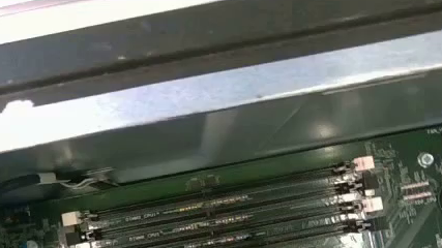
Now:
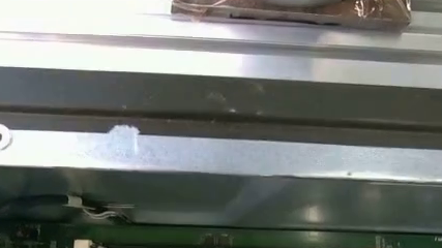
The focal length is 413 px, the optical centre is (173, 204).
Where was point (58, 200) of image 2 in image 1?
[29, 181]
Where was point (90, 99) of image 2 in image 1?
out of view
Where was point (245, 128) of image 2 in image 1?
[141, 73]
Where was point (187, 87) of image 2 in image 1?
[70, 44]
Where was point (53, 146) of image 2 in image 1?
out of view
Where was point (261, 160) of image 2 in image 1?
[164, 103]
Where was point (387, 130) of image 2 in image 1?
[294, 39]
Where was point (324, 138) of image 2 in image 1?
[226, 64]
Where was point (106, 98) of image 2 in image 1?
out of view
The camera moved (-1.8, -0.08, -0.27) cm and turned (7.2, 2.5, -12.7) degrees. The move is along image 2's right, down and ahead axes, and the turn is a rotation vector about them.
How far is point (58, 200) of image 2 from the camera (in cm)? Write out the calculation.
Same point in image 1: (29, 181)
Lens distortion: small
With the camera's turn undone = (29, 181) rotated by (-7.2, -2.5, 12.7) degrees = (12, 199)
Shift in x = 12 - 58 = -46 px
Pixels from centre = 12 - 173 = -161 px
Depth = (focal length * move right - pixels from centre * move ahead) / shift = (413 * (-1.8) - (-161) * (-0.27)) / (-46) = (-743.4 - 43.47) / (-46) = -786.87 / (-46) = 17.1 cm
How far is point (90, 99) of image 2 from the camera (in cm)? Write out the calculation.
Same point in image 1: out of view, so can't triangulate
Depth by eye: about 7.5 cm
